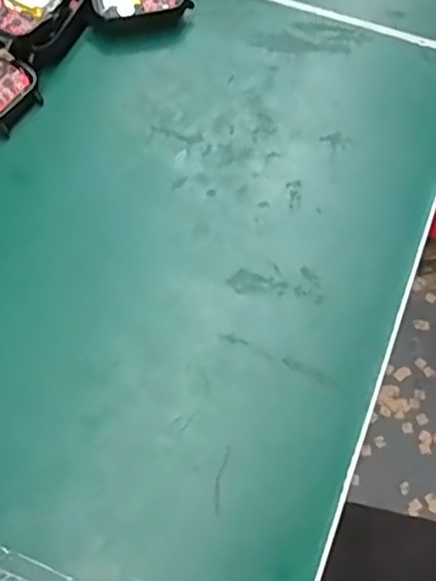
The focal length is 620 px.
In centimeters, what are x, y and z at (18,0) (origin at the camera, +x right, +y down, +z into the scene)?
(-8.9, -12.8, 27.9)

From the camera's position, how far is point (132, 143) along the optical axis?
268mm

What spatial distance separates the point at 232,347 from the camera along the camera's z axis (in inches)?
9.04

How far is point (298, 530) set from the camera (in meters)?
0.206

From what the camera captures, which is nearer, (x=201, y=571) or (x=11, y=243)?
(x=201, y=571)

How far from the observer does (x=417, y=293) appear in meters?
1.056

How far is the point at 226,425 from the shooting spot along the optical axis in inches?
8.53

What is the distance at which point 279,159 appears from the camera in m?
0.265

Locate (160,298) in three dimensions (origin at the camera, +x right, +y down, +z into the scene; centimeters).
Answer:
(-2.2, 0.3, 23.8)

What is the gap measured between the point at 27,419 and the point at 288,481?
0.315ft

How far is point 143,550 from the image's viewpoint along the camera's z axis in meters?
0.199

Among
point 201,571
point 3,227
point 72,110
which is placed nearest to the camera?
point 201,571

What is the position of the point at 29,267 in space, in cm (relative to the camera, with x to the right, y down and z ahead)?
(-7.5, -0.9, 24.4)

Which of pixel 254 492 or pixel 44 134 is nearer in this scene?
pixel 254 492

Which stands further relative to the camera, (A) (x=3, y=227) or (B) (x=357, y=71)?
(B) (x=357, y=71)

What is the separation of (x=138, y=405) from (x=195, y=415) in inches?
0.84

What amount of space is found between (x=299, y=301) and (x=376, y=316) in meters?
0.029

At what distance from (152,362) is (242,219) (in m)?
0.069

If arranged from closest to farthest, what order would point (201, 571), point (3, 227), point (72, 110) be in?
point (201, 571) < point (3, 227) < point (72, 110)

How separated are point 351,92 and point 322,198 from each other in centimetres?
5.8

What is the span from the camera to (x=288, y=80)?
0.933 ft

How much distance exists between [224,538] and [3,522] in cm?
7.4

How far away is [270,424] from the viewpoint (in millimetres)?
219
